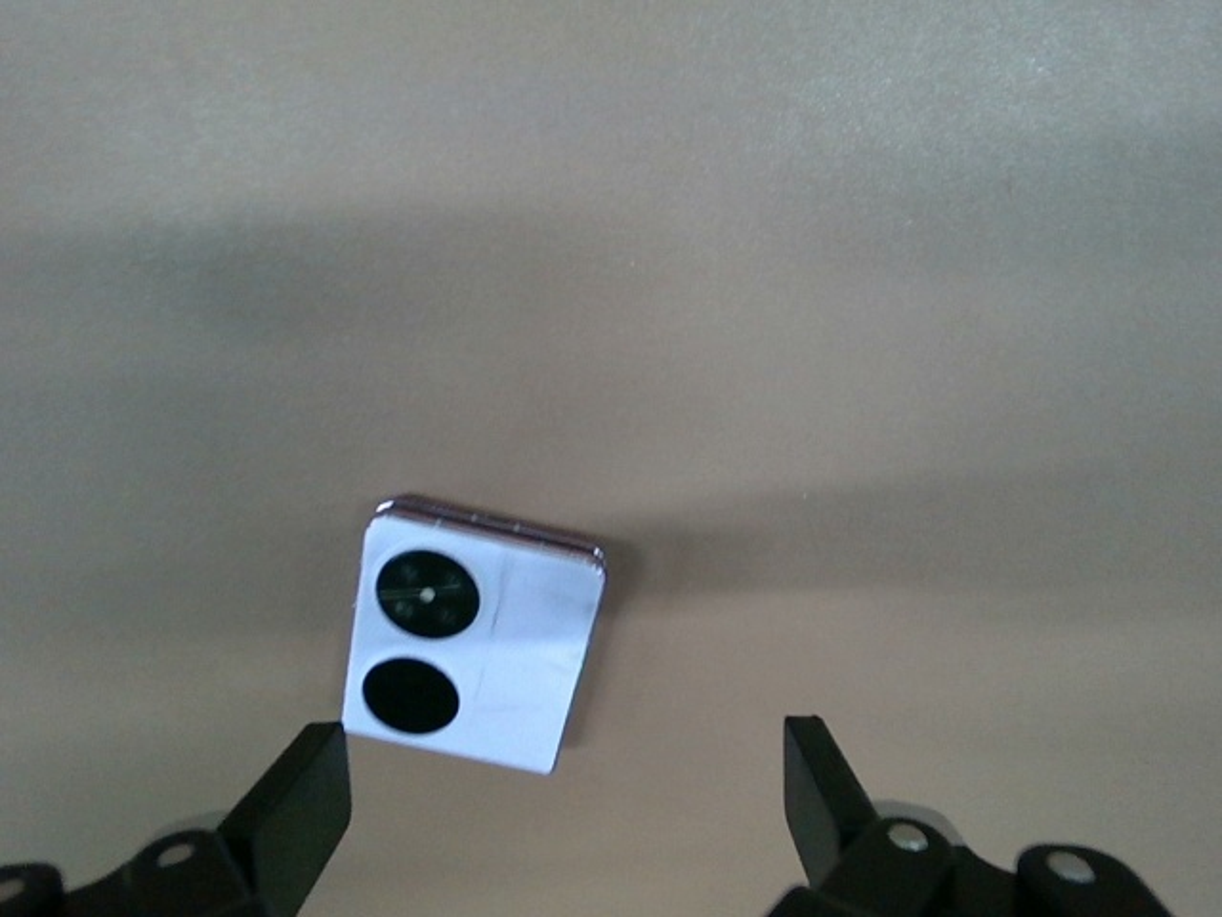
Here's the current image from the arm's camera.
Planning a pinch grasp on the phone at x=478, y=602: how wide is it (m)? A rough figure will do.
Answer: 0.07 metres
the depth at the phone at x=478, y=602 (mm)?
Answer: 223 millimetres
